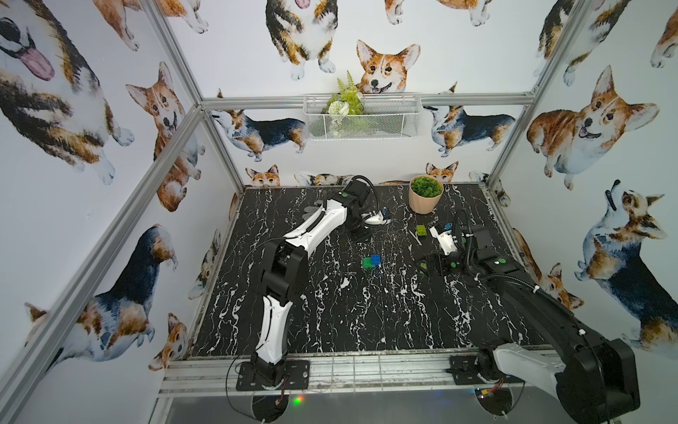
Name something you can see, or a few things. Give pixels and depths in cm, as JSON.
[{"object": "white wire basket", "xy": [385, 115], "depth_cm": 86.0}, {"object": "large beige plant pot", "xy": [426, 191], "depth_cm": 106.7}, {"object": "fern in basket", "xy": [346, 108], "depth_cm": 83.4}]
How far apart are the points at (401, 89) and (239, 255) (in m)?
0.865
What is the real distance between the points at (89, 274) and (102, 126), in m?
0.319
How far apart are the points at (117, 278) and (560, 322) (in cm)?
92.2
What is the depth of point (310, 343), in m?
0.811
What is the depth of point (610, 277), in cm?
71.0
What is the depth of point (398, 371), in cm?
77.3
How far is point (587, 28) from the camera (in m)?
0.759
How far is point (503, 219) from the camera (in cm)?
116.9
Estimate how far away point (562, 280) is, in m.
0.879
